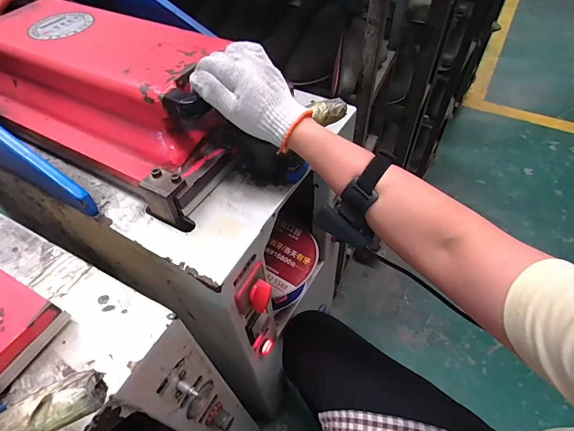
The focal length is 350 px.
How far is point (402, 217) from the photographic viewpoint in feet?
1.24

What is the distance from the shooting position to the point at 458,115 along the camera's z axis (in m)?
2.02

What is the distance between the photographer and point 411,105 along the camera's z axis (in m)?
0.98

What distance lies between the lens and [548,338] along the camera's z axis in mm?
253

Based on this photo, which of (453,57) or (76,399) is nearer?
(76,399)

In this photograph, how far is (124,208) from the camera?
484 mm

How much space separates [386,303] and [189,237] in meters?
1.01

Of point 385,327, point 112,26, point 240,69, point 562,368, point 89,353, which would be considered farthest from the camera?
point 385,327

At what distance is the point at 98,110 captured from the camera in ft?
1.63

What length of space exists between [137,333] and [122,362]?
0.101 feet

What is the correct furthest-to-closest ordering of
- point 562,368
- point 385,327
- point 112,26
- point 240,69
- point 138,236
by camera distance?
point 385,327 → point 112,26 → point 138,236 → point 240,69 → point 562,368

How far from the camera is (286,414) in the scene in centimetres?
106.7

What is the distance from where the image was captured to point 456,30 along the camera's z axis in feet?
3.55

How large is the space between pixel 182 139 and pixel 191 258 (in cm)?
16.0

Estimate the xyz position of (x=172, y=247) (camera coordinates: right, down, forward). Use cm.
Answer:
(-14.2, 3.9, 43.9)

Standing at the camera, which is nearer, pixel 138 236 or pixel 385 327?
pixel 138 236

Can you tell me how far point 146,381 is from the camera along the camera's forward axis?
0.38 meters

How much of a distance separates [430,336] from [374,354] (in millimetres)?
625

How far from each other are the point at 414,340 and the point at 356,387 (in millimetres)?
645

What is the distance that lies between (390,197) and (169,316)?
0.27 metres

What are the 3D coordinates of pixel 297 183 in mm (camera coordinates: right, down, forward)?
(15, -45, 501)

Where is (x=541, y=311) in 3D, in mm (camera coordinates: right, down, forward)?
(189, 71, 262)

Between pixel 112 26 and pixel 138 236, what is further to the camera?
pixel 112 26
